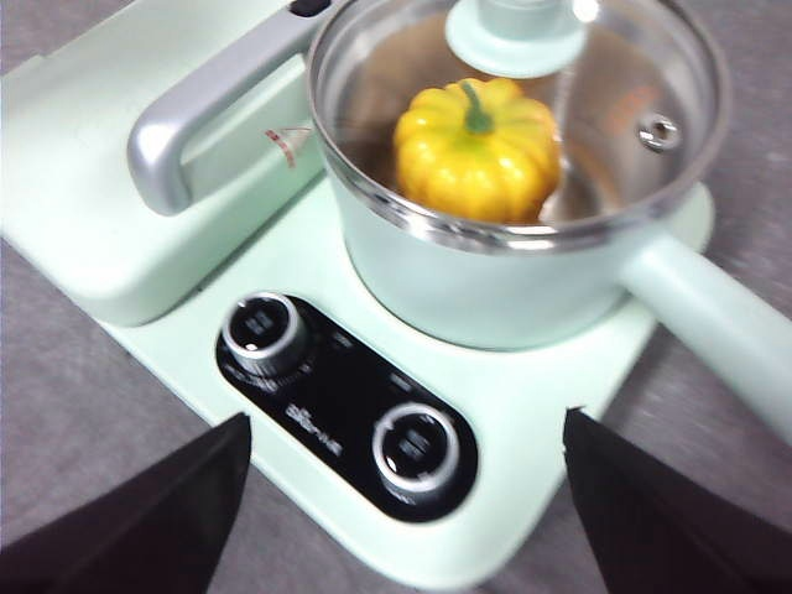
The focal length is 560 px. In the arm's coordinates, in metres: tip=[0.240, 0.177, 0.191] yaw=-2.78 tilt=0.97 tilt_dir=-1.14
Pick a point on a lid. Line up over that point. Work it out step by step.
Lid: at (520, 37)
Going straight down, the gripper lands at: (434, 536)
Error right in the image ≈ 0.039 m
Error up in the image ≈ 0.137 m
Image right, in the arm's axes = (cos(yaw), sin(yaw)) = (cos(-2.78), sin(-2.78)) = (-0.935, -0.354)
Image up, in the arm's axes = (-sin(yaw), cos(yaw)) = (0.354, -0.935)
Move = error right × image right + error up × image up = 0.039 × (-0.935, -0.354) + 0.137 × (0.354, -0.935) = (0.012, -0.142) m
New position = tip + move = (0.240, 0.177) + (0.012, -0.142) = (0.252, 0.035) m
Distance to move = √(0.012² + (-0.142)²) = 0.143 m
Already lined up (within 0.02 m)? 0.143 ≥ 0.02, so no
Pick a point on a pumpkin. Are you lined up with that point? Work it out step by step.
Pumpkin: at (477, 149)
Going straight down, the gripper lands at: (434, 536)
Error right in the image ≈ 0.026 m
Error up in the image ≈ 0.151 m
Image right, in the arm's axes = (cos(yaw), sin(yaw)) = (cos(-2.78), sin(-2.78)) = (-0.935, -0.354)
Image up, in the arm's axes = (-sin(yaw), cos(yaw)) = (0.354, -0.935)
Move = error right × image right + error up × image up = 0.026 × (-0.935, -0.354) + 0.151 × (0.354, -0.935) = (0.029, -0.150) m
New position = tip + move = (0.240, 0.177) + (0.029, -0.150) = (0.269, 0.027) m
Distance to move = √(0.029² + (-0.150)²) = 0.153 m
Lined up (within 0.02 m)? 0.153 ≥ 0.02, so no
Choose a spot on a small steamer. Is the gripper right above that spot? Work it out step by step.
Small steamer: at (494, 279)
Going straight down, the gripper lands at: (434, 536)
Error right in the image ≈ 0.027 m
Error up in the image ≈ 0.073 m
Image right, in the arm's axes = (cos(yaw), sin(yaw)) = (cos(-2.78), sin(-2.78)) = (-0.935, -0.354)
Image up, in the arm's axes = (-sin(yaw), cos(yaw)) = (0.354, -0.935)
Move = error right × image right + error up × image up = 0.027 × (-0.935, -0.354) + 0.073 × (0.354, -0.935) = (0.001, -0.078) m
New position = tip + move = (0.240, 0.177) + (0.001, -0.078) = (0.241, 0.099) m
Distance to move = √(0.001² + (-0.078)²) = 0.078 m
Lined up (within 0.02 m)? 0.078 ≥ 0.02, so no
